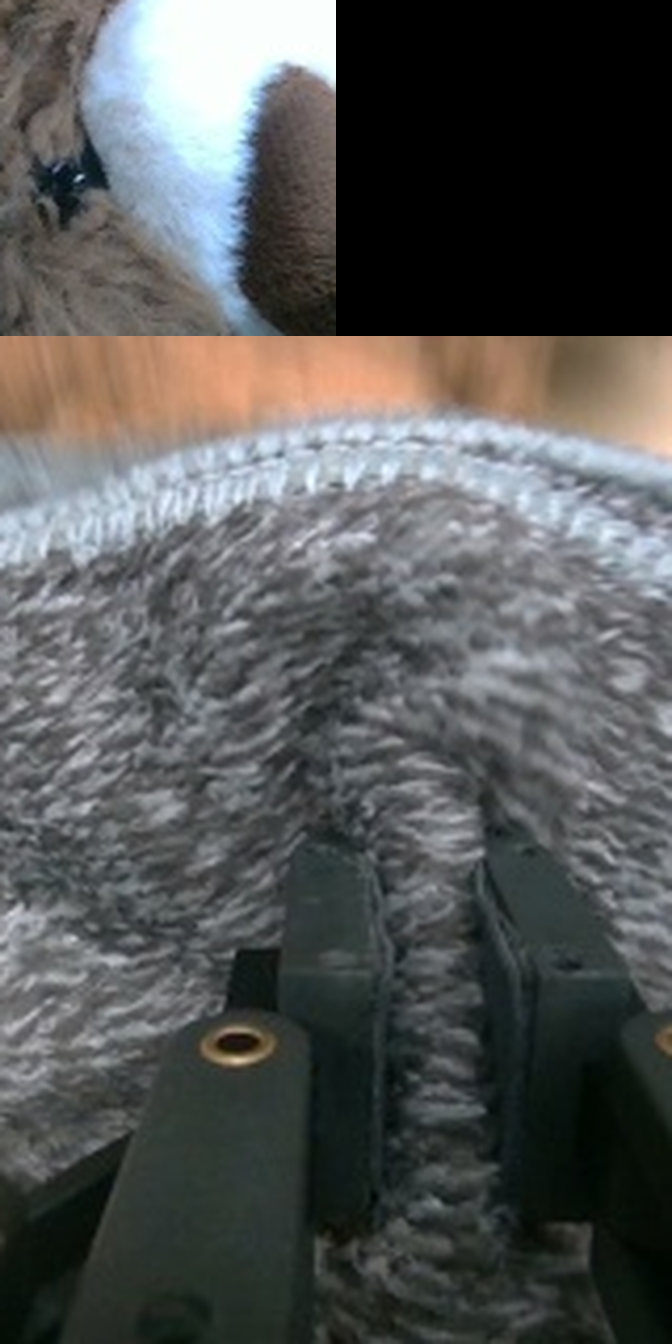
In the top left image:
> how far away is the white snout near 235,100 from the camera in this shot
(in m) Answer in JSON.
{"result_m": 0.102}
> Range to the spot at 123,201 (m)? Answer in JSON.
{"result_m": 0.109}
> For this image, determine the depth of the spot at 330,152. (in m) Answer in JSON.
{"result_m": 0.099}
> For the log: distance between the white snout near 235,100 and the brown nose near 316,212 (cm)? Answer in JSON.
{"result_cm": 1.8}
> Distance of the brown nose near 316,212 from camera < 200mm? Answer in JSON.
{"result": true}
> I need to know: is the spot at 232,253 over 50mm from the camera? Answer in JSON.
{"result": true}
